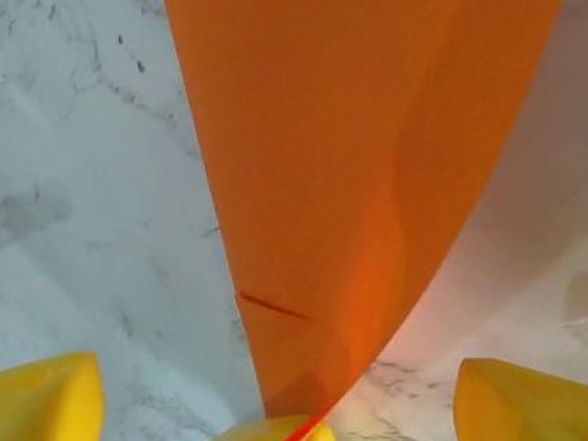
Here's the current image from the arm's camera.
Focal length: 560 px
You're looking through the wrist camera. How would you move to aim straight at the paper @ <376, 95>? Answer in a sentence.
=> It needs 17 mm right and 42 mm up.
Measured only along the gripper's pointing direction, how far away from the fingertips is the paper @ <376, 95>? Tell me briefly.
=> Around 28 mm to go.
